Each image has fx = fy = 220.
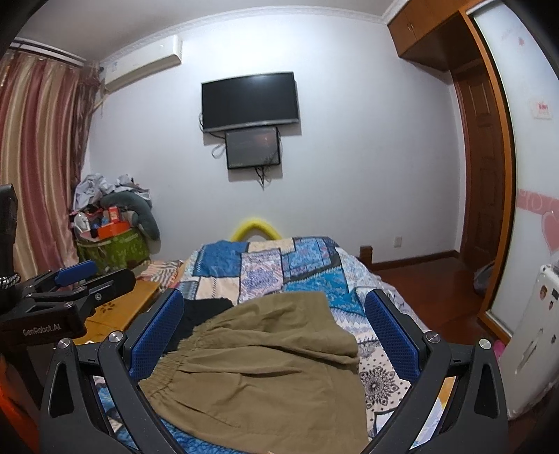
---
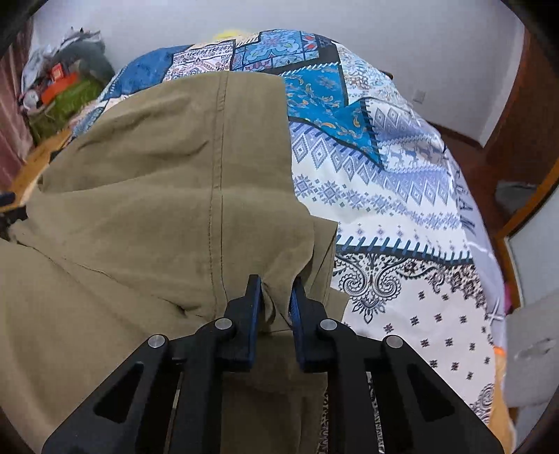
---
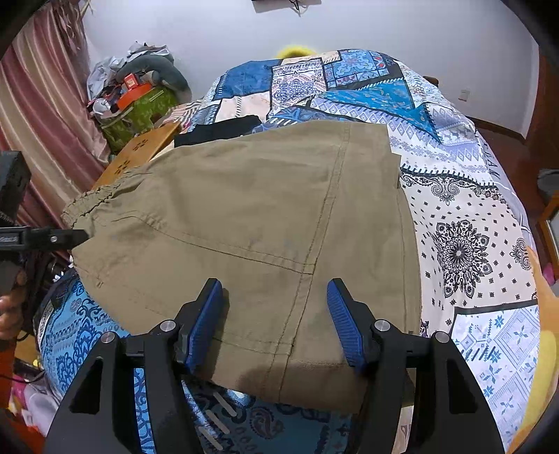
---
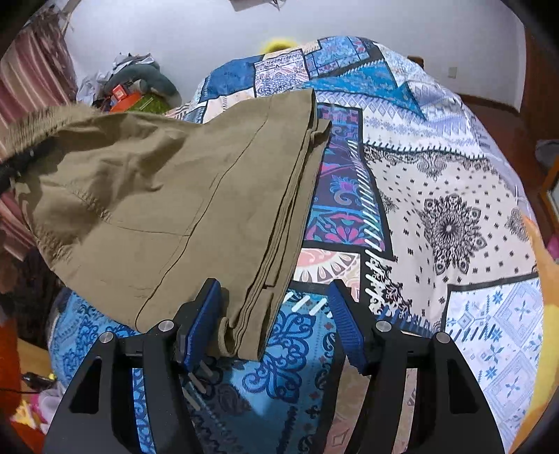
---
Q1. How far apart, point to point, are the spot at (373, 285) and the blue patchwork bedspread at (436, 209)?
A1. approx. 0.17 meters

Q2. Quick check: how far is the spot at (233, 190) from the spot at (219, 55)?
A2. approx. 1.55 meters

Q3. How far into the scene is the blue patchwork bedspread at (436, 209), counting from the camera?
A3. approx. 0.21 meters

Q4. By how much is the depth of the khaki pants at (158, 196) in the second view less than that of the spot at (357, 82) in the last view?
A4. 0.19 meters

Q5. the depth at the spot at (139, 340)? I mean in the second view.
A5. approx. 0.10 meters

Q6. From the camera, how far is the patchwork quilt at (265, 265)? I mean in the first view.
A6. approx. 0.87 meters

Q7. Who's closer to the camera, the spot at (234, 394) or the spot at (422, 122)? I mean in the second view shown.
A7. the spot at (234, 394)

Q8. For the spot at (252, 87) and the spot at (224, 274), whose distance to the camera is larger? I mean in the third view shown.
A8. the spot at (252, 87)

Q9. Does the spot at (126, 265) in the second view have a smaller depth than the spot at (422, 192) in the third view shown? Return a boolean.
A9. true

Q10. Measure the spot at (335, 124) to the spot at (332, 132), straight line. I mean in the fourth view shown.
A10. approx. 0.02 meters

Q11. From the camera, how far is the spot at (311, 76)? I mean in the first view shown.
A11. approx. 1.37 meters

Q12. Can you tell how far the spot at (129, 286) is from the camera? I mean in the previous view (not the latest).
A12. approx. 0.12 meters

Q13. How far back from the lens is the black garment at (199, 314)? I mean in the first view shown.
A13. approx. 0.62 meters

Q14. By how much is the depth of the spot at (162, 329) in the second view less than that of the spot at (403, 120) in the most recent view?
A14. 0.16 meters

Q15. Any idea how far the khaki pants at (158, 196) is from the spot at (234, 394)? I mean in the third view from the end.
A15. approx. 0.13 meters

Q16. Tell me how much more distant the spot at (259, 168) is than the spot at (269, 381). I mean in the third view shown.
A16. approx. 0.11 meters

